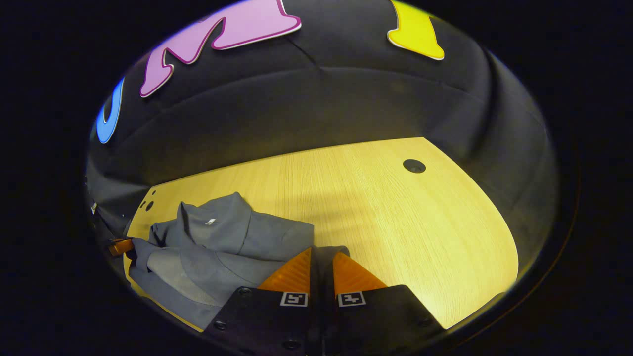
Operator: From the viewpoint of this shot, is pixel <205, 121> under 12 cm away? Return a boolean.
Robot: false
Operator: Find the distance between pixel <220, 109> and the camera. Use cm.
Robot: Somewhere near 24.8 cm.
Operator: Taking 19 cm as the threshold, is pixel <326, 104> beyond it from the camera? Return a boolean.
Robot: true
Operator: Not the pixel distance, the real one: how far is pixel <205, 121> from pixel <432, 108>? Use cm.
Robot: Straight line: 57.0 cm.
Operator: How much farther from the viewer is pixel <292, 165> than pixel <308, 73>? Use cm.
Robot: Depth difference is 15.4 cm.
Operator: How much distance separates the camera from pixel <259, 197>? Use cm.
Robot: That's 30.7 cm.
Operator: What's the camera depth reading for pixel <432, 108>? Use cm.
Robot: Pixel <432, 108> sits about 30.6 cm away.
